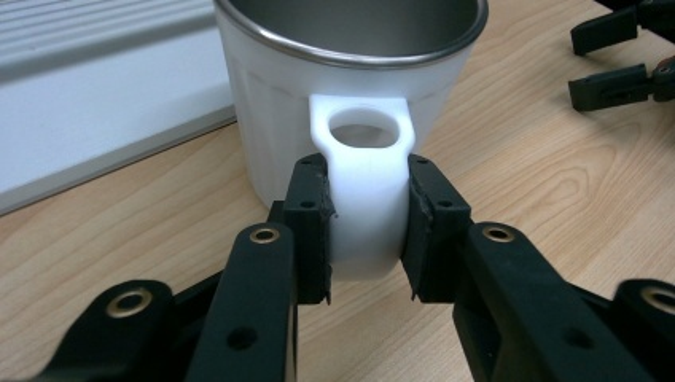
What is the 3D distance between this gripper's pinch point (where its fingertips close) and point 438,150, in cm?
11.8

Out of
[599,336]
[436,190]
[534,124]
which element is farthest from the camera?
[534,124]

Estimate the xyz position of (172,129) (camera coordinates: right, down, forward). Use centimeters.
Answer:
(-8.6, -3.2, 17.9)

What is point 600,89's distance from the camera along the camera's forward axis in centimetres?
22.4

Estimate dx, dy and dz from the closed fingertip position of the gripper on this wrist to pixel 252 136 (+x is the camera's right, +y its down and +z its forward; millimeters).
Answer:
(-35, -15, 16)

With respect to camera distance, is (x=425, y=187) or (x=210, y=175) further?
(x=210, y=175)

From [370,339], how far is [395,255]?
7.1 cm

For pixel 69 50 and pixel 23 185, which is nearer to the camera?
pixel 23 185

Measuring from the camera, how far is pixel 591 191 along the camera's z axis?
0.674ft

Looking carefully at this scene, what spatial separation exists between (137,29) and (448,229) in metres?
0.234

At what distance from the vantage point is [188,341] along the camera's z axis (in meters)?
0.064

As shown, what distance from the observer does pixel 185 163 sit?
184 millimetres

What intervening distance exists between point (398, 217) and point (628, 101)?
0.229 metres

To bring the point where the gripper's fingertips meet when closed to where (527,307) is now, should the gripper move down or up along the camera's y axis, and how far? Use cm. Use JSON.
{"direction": "down", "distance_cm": 2.3}

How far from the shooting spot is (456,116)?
0.228m

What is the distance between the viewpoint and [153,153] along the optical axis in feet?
0.600

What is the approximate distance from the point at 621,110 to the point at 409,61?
25.6cm

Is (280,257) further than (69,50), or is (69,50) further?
(69,50)

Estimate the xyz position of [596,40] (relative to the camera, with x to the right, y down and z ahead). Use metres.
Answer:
(0.206, -0.120, 0.273)

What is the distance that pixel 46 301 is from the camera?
0.460 feet

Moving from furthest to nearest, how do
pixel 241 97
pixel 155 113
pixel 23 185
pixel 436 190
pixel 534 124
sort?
pixel 534 124
pixel 155 113
pixel 23 185
pixel 241 97
pixel 436 190

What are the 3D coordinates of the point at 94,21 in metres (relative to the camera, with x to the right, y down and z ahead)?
(-0.153, -0.107, 0.216)

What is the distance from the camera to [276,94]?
0.095 meters

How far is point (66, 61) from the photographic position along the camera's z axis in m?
0.195

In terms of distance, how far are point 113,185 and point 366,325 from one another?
0.141m

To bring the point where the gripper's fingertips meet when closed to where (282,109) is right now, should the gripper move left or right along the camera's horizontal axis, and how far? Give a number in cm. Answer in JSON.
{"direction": "left", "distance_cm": 2.0}
